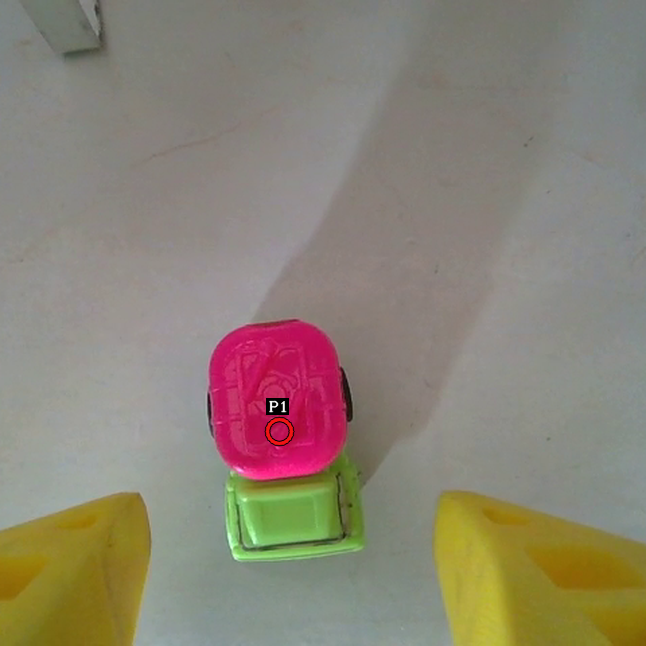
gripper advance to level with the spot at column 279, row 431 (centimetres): 0.8
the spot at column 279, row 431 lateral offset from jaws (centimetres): 0.2 to the left
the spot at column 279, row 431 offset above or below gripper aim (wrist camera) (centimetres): 1.3 up
